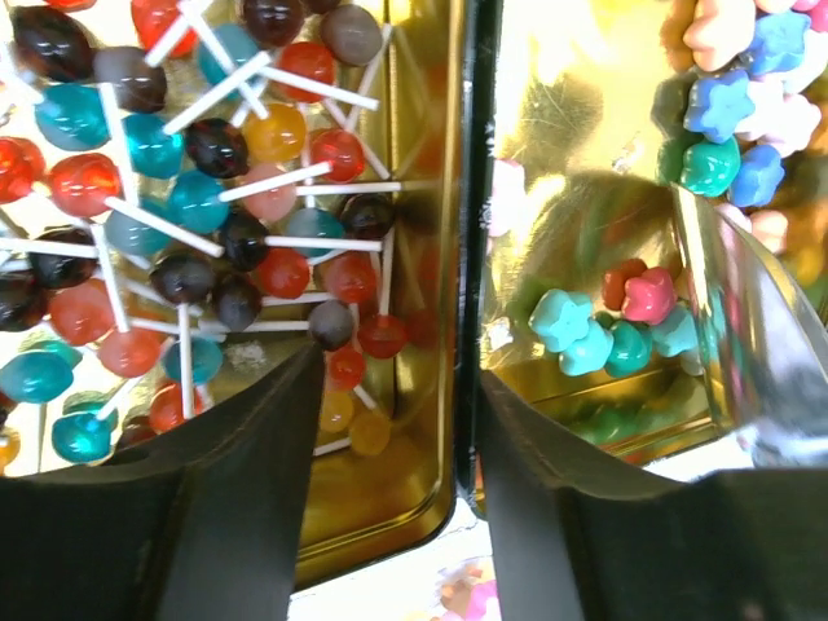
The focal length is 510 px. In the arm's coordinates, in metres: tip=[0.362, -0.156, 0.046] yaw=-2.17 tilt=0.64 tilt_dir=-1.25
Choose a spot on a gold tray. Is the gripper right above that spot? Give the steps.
Gold tray: pixel (371, 507)
Spot straight below the gripper: (378, 360)
Offset right in the picture: about -0.011 m
Offset up in the picture: about -0.038 m
Picture right, in the arm's axes = (cos(yaw), sin(yaw)) = (cos(-2.17), sin(-2.17)) = (-0.564, -0.826)
Picture up, in the arm's axes = (-sin(yaw), cos(yaw)) = (0.826, -0.564)
Move = offset right * picture right + offset up * picture up = -0.011 * (-0.564, -0.826) + (-0.038) * (0.826, -0.564) = (-0.025, 0.031) m
Target = tip + move = (0.362, -0.156) + (-0.025, 0.031) = (0.337, -0.125) m
Distance to move = sqrt((-0.025)^2 + 0.031^2) = 0.040 m
Lined up (within 0.02 m)? 0.040 >= 0.02, so no
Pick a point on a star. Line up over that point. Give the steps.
Star: pixel (719, 102)
Spot straight below the gripper: (378, 360)
Offset right in the picture: about 0.124 m
Offset up in the picture: about 0.077 m
Picture right, in the arm's axes = (cos(yaw), sin(yaw)) = (cos(-2.17), sin(-2.17)) = (-0.564, -0.826)
Picture up, in the arm's axes = (-sin(yaw), cos(yaw)) = (0.826, -0.564)
Move = offset right * picture right + offset up * picture up = 0.124 * (-0.564, -0.826) + 0.077 * (0.826, -0.564) = (-0.006, -0.146) m
Target = tip + move = (0.362, -0.156) + (-0.006, -0.146) = (0.356, -0.302) m
Distance to move = sqrt((-0.006)^2 + (-0.146)^2) = 0.146 m
Lined up already (within 0.02 m)? 0.146 >= 0.02, so no
